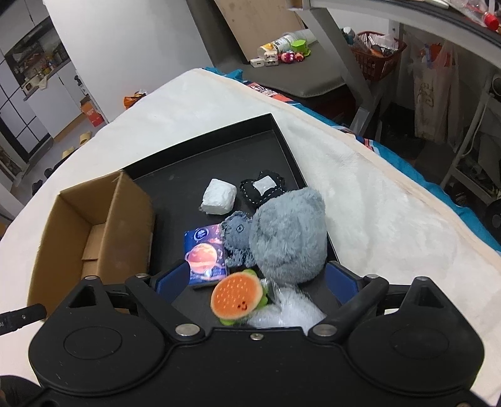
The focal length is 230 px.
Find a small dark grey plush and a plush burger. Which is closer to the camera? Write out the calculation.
Small dark grey plush: at (236, 238), depth ≈ 25.6 cm
Plush burger: at (236, 296), depth ≈ 21.3 cm
Compare the depths: 21.3 < 25.6
Answer: plush burger
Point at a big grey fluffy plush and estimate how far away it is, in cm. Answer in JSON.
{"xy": [290, 238], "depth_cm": 19.0}
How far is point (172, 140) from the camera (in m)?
0.43
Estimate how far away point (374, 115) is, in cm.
59.9
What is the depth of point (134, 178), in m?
0.37
